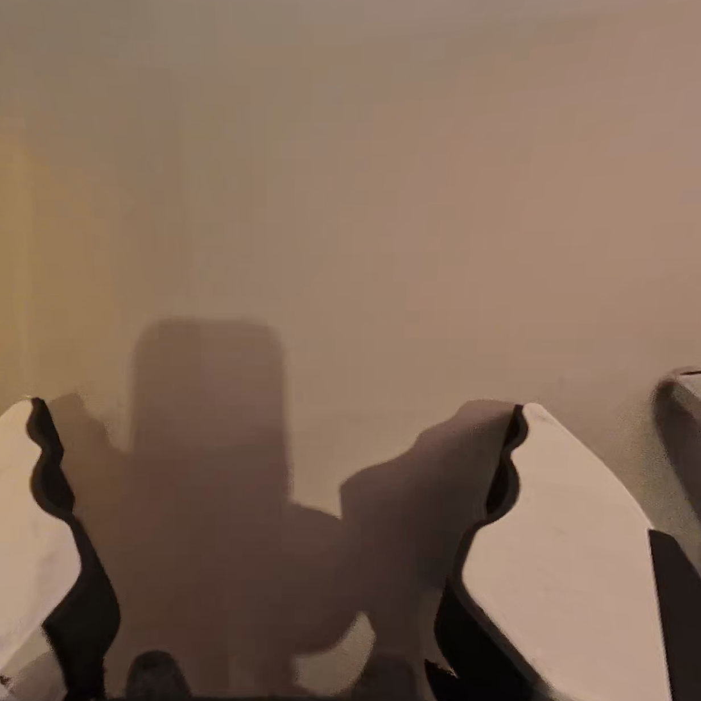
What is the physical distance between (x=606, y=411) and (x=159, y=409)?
136mm

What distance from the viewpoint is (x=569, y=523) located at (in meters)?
0.084

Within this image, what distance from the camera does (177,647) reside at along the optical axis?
0.121 metres

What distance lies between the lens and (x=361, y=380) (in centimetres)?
14.4

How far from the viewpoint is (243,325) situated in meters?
0.146

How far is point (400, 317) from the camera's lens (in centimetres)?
15.0

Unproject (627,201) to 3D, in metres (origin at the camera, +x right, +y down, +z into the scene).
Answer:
(0.081, -0.042, 0.162)

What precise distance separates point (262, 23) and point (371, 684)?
21.5 cm

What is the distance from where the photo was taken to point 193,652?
0.121 m

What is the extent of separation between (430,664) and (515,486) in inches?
2.89

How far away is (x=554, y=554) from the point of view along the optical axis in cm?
7.7

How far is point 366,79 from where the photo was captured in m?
0.168

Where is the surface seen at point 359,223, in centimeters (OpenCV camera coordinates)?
(0.1, -3.8, 15.6)

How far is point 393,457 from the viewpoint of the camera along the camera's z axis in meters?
0.139

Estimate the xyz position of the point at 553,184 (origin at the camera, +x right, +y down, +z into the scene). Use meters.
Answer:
(0.060, -0.048, 0.162)
